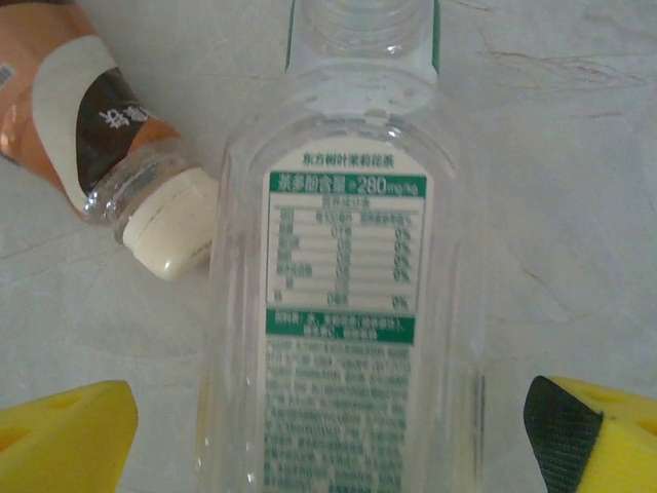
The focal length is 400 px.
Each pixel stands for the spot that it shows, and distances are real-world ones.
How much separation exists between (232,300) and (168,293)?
72 mm

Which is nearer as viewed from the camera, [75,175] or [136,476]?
[75,175]

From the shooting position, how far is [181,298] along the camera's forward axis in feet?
0.452

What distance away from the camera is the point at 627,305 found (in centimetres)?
12.4

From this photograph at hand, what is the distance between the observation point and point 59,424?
2.74 inches

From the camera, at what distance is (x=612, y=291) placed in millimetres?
124

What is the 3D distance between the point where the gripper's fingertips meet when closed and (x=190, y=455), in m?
0.071

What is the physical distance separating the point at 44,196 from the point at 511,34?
0.565 ft

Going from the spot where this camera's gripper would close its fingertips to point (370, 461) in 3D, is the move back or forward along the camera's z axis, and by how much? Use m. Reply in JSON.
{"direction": "back", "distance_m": 0.023}

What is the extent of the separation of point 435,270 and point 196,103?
109mm

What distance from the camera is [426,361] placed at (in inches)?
2.82

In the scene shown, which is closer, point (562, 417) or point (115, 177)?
point (562, 417)

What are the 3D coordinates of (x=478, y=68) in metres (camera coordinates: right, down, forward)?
(0.051, -0.059, 0.133)

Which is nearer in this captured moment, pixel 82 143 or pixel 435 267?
pixel 435 267

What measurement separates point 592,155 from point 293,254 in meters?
0.110

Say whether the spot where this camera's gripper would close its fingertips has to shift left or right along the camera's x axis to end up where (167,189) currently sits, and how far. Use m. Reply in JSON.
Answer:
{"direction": "left", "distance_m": 0.043}

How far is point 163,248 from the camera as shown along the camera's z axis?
0.365 ft

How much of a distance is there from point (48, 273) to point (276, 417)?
0.117m

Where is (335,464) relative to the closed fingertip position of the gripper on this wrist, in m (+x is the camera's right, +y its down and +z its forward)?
(0.001, 0.003, -0.022)

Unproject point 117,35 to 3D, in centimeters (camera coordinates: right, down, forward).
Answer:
(-7.6, -7.8, 14.6)

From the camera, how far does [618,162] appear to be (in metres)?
0.126

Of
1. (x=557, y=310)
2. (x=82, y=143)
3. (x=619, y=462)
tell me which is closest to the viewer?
(x=619, y=462)

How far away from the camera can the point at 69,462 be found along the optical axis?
2.81 inches

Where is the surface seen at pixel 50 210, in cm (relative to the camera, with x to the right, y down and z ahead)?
(-9.9, -1.4, 14.5)

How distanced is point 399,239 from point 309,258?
0.054 ft

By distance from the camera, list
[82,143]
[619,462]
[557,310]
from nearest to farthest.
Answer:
[619,462] < [82,143] < [557,310]

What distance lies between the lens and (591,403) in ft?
0.242
